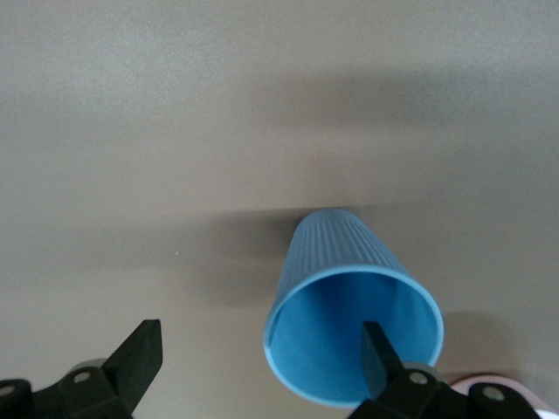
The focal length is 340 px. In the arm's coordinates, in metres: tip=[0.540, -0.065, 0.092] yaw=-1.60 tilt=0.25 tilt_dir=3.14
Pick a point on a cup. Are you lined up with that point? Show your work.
Cup: pixel (301, 335)
Where the gripper would land: (267, 254)
Offset right in the image ≈ 0.022 m
Offset up in the image ≈ -0.017 m
Image right, in the arm's axes = (cos(yaw), sin(yaw)) = (cos(-1.60), sin(-1.60)) = (-0.029, -1.000)
Image up, in the arm's axes = (-sin(yaw), cos(yaw)) = (1.000, -0.029)
Move = offset right · image right + offset up · image up = 0.022 · (-0.029, -1.000) + (-0.017) · (1.000, -0.029) = (-0.018, -0.022) m
Target = tip + move = (0.540, -0.065) + (-0.018, -0.022) = (0.522, -0.087) m
Length of the move = √((-0.018)² + (-0.022)²) = 0.028 m
Lined up (within 0.02 m)? 0.028 ≥ 0.02, so no
